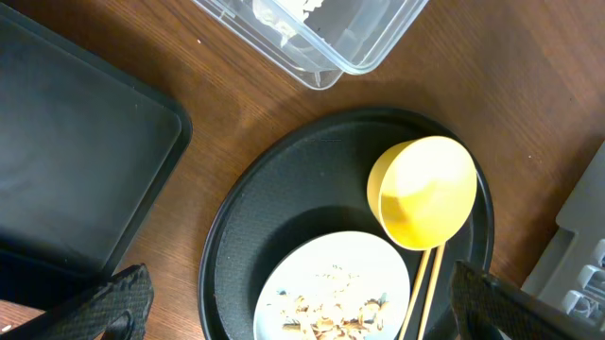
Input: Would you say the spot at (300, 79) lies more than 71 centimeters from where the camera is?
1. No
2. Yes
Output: 1
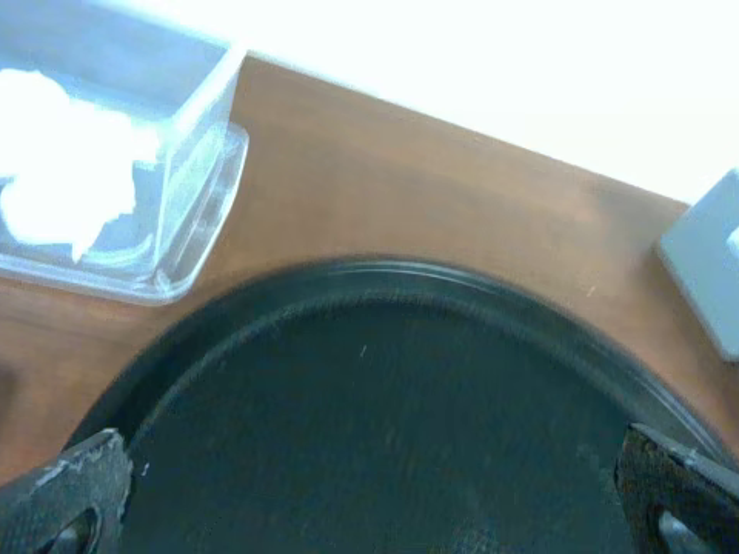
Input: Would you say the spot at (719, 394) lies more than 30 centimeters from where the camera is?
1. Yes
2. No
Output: 1
